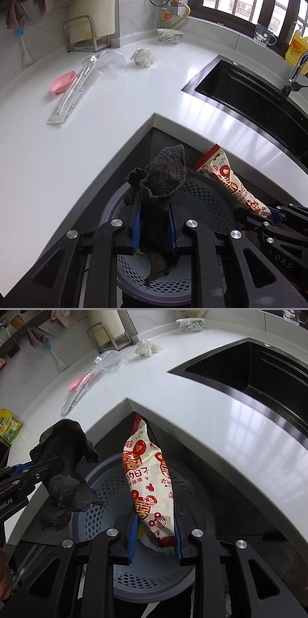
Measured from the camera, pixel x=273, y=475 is 11.2 cm away.
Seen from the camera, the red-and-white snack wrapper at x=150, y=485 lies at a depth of 10.9 cm.
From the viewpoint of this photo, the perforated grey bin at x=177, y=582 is 15.3 cm away.
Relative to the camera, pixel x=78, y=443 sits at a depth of 15.7 cm.
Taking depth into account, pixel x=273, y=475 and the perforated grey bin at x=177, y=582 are 18.6 cm apart.
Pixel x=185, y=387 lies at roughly 20.8 cm from the camera.
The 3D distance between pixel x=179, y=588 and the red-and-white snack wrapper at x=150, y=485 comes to 16.1 cm.
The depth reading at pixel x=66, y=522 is 13.9 cm.
